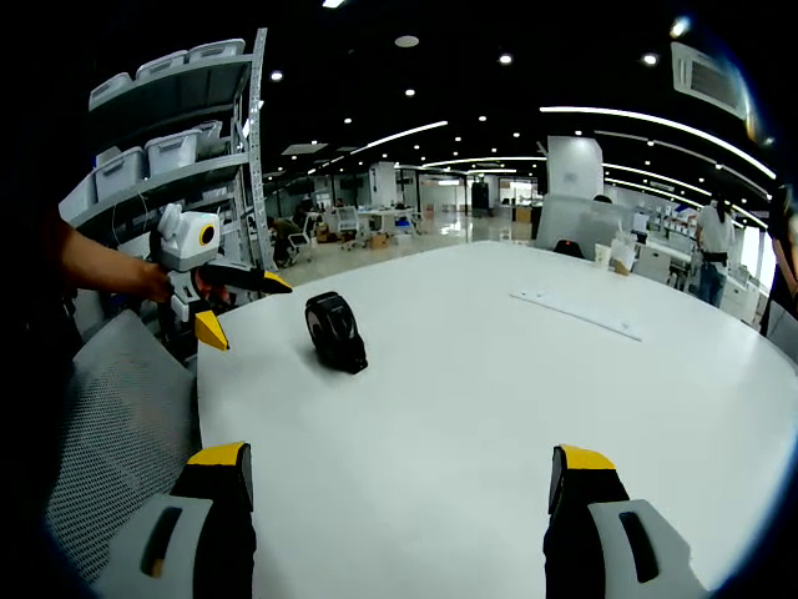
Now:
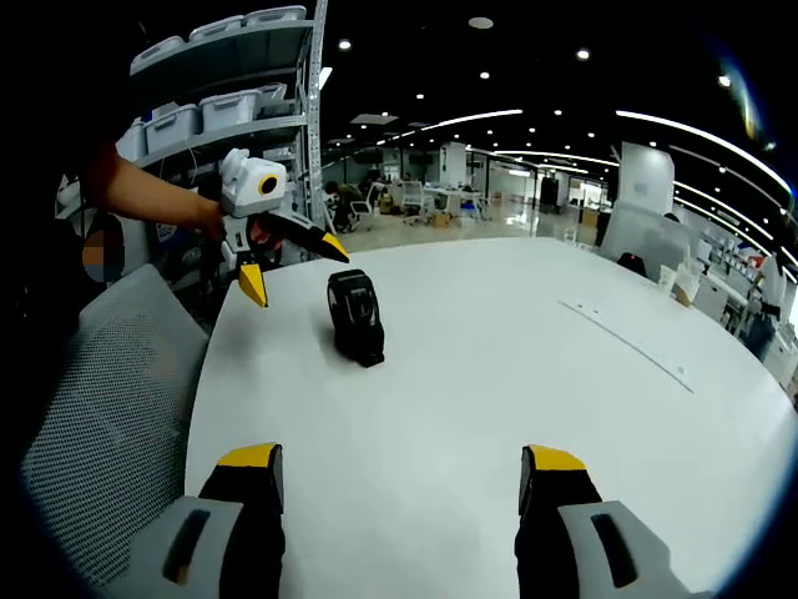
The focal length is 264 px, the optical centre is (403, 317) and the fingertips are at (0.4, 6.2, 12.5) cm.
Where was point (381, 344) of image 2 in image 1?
[363, 351]
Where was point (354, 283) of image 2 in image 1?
[332, 303]
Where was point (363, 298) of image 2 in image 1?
[343, 314]
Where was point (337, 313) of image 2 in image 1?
[320, 332]
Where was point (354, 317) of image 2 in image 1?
[338, 331]
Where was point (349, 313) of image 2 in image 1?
[333, 329]
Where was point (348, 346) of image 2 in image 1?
[333, 358]
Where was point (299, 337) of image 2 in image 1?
[283, 359]
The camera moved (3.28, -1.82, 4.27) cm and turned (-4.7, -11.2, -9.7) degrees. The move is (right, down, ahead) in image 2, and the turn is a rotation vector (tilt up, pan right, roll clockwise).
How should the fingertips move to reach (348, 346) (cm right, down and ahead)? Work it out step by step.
Same point in image 1: (333, 358)
Lens distortion: small
Corrected for the turn = (333, 358) rotated by (4.7, 11.2, 9.7) degrees = (382, 328)
Disparity in x = 382 - 348 = 34 px
Pixels from centre = 382 - 403 = -21 px
Depth = (focal length * move right - pixels from centre * move ahead) / disparity = (264 * 3.28 - (-21) * 4.27) / 34 = (865.92 - (-89.67)) / 34 = 955.59 / 34 = 28.1 cm
Right of the camera = (x - centre x) * depth / focal length = (348 - 403) * 28.1 / 264 = -5.9 cm
Down from the camera = (y - centre y) * depth / focal length = (346 - 317) * 28.1 / 264 = 3.1 cm
From the fingertips = (right, down, depth) - fingertips = (-5.9, 3.1, 28.1) - (0.4, 6.2, 12.5) = (-6.3, -3.1, 15.6) cm
Between the fingers? no
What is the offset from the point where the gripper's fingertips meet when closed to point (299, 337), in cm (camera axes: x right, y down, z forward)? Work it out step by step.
Same point in image 1: (283, 359)
Lens distortion: too large to triangulate
Depth: about 32.5 cm
Right of the camera: about -13.4 cm
Down from the camera: about 2.5 cm
From the fingertips = (right, down, depth) - fingertips = (-13.4, 2.5, 32.5) - (0.4, 6.2, 12.5) = (-13.8, -3.7, 20.0) cm
Between the fingers? no
